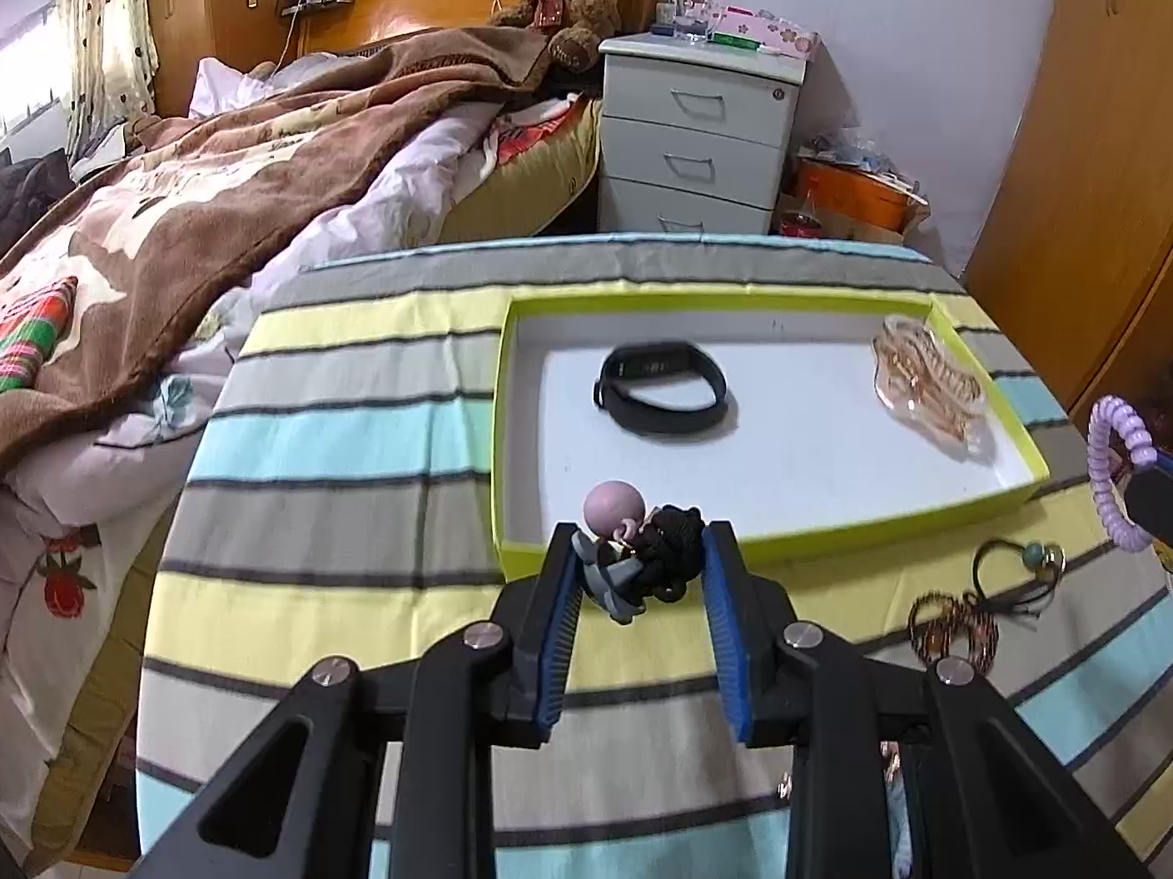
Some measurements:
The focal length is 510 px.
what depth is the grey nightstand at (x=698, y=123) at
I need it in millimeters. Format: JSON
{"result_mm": 897}

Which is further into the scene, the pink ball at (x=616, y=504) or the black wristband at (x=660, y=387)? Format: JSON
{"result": "black wristband"}

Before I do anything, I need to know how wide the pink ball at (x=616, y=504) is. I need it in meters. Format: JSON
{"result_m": 0.015}

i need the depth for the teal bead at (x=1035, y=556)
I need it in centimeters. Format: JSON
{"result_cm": 20.2}

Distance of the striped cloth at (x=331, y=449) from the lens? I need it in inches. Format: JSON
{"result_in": 8.9}

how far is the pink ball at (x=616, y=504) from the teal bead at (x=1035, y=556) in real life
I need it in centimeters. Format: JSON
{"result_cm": 23.5}

